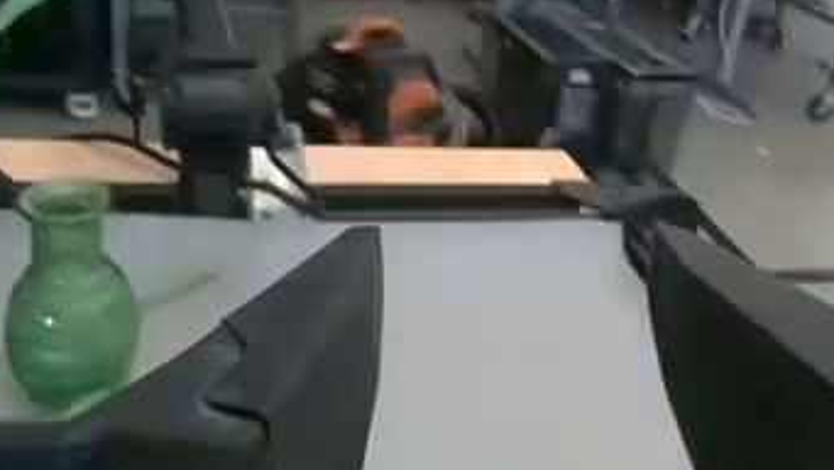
Question: If you stood in front of the camera facing into its lens, which hand would be on the side of the wide green vase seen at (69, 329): right or left?
[a] left [b] right
Answer: b

Question: Sorting the image centre and the wide green vase by x ascending, which comes first, the object or the centre?
[a] the centre [b] the object
Answer: b

